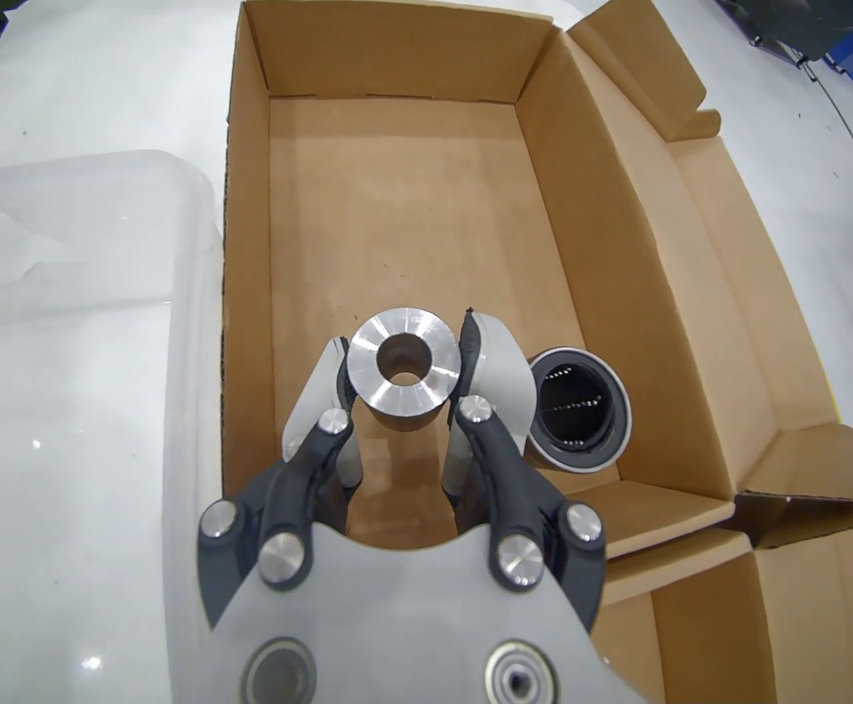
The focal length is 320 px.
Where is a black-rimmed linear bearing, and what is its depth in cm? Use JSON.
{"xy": [578, 408], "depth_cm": 14.0}
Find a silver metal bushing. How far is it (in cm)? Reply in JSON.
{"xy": [435, 365], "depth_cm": 10.7}
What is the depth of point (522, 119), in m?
0.260
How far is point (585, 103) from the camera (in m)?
0.198
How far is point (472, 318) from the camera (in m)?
0.116
